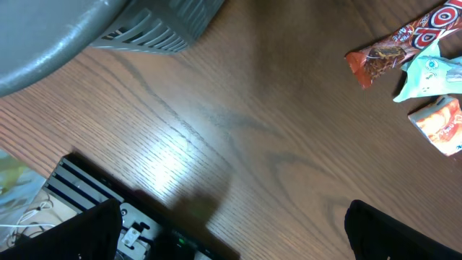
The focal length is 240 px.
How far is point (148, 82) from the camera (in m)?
0.33
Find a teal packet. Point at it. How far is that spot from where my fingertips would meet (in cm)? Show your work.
Where the fingertips would meet: pixel (230, 213), depth ≈ 9.5 cm
Teal packet: pixel (434, 79), depth ≈ 28.3 cm
Forward = object depth − fingertip depth = 28.3 − 9.5 = 18.8 cm
Right of the fingertips ≈ 24.7 cm
Down from the fingertips ≈ -9.5 cm
Total distance = √(forward² + right² + down²) = √(18.8² + 24.7² + (-9.5)²) = 32.5 cm
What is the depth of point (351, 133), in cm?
33.4
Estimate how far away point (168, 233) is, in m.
0.33
